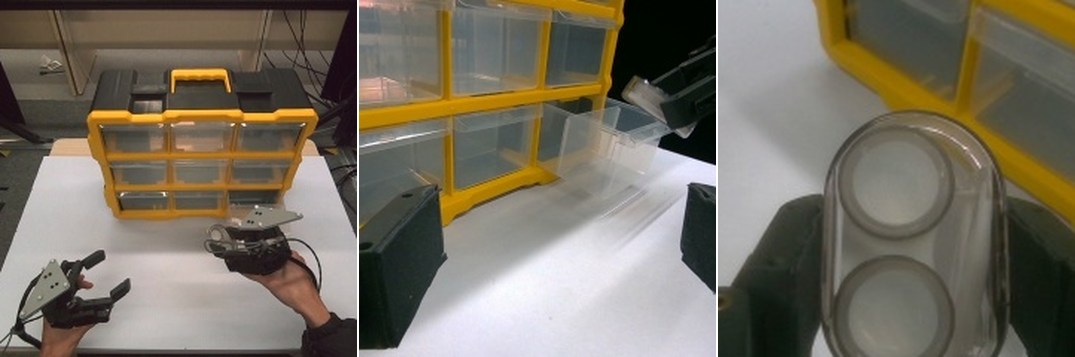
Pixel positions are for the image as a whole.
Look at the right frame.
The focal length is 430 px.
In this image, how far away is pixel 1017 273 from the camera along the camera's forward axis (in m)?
0.084

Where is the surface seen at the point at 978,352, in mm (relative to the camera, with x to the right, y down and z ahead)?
(14, 31, 75)

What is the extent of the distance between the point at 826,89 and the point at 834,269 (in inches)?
11.08

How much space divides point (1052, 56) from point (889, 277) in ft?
0.566

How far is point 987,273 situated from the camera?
78mm

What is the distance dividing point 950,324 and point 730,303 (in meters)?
0.037

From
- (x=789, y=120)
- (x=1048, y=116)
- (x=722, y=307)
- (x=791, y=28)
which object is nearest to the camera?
(x=722, y=307)

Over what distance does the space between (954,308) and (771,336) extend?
32 millimetres

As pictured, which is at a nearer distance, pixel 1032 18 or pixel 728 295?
pixel 728 295

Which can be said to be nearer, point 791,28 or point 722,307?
point 722,307

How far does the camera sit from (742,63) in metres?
0.364

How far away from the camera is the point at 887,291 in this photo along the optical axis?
0.245ft

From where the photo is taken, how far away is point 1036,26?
8.30 inches

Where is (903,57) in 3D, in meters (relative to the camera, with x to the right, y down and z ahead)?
(0.005, -0.086, 0.312)

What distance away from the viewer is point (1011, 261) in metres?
0.085

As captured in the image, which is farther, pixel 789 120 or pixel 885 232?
pixel 789 120

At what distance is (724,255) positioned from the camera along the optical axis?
9.87 inches

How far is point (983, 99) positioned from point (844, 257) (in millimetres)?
219

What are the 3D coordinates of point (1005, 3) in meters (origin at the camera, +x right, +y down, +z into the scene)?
(0.053, -0.086, 0.216)

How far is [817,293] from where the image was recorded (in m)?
0.082

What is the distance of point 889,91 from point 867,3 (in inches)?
2.46

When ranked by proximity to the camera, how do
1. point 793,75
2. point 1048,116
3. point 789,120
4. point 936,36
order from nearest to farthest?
point 1048,116 → point 936,36 → point 789,120 → point 793,75

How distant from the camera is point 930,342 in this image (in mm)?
74
